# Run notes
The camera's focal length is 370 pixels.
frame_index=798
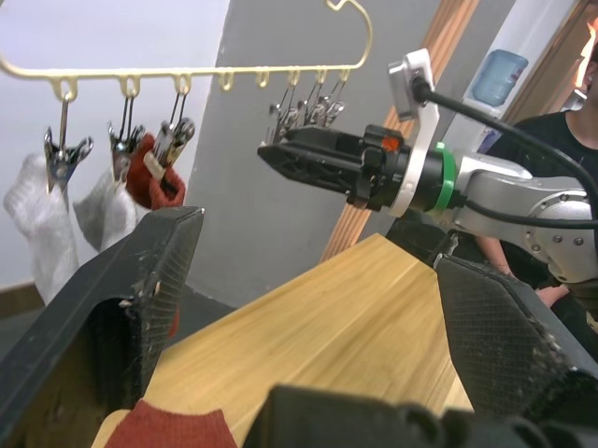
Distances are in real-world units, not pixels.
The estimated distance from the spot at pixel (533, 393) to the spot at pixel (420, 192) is two hundred twenty-one millimetres.
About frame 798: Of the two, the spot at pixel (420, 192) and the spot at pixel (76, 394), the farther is the spot at pixel (420, 192).
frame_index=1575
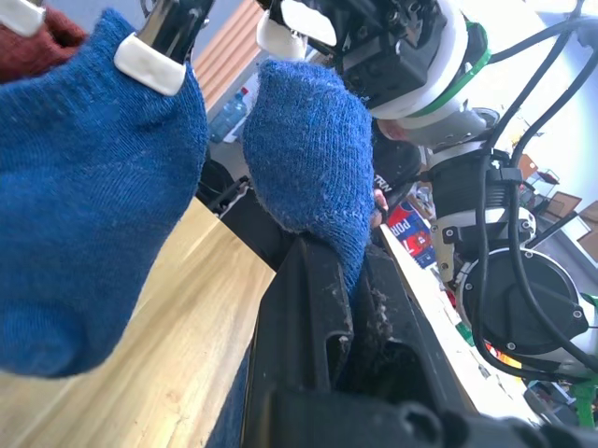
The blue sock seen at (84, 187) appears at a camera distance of one hundred fourteen millimetres.
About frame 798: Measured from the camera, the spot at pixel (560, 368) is sixty-two millimetres away.
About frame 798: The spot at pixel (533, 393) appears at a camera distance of sixty-five millimetres.
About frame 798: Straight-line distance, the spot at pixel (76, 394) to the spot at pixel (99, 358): six millimetres.
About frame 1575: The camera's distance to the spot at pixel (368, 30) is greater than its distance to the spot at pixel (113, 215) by twenty-eight millimetres.
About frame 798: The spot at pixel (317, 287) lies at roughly five hundred thirty-three millimetres from the camera.
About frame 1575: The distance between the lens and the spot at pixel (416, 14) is one hundred fifty millimetres.
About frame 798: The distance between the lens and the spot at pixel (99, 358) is sixty-two millimetres.
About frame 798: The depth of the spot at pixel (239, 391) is three hundred fifty-two millimetres.
